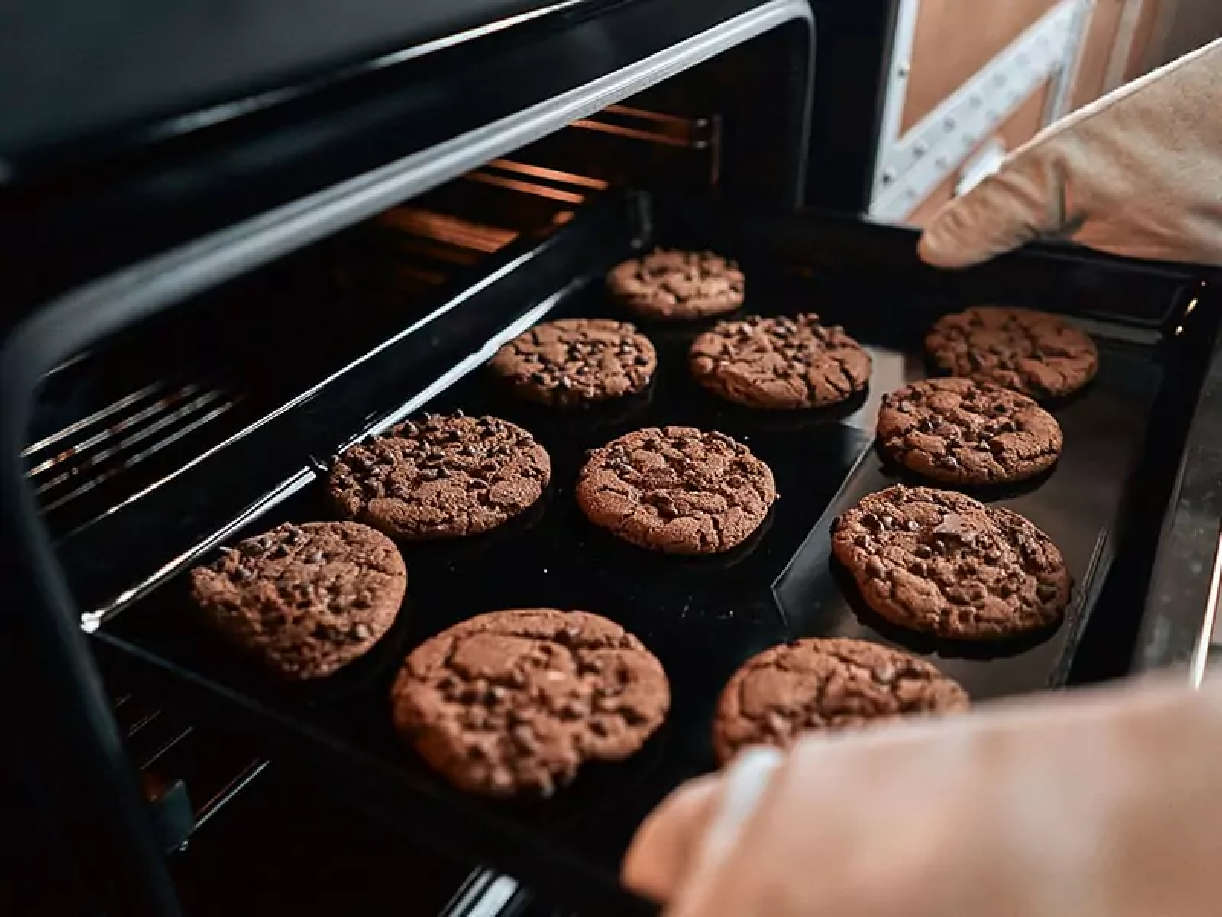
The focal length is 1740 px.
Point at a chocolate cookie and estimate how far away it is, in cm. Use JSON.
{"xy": [529, 697], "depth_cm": 52.6}
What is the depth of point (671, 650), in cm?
57.2
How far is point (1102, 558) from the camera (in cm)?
61.7
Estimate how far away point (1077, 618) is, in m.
0.588
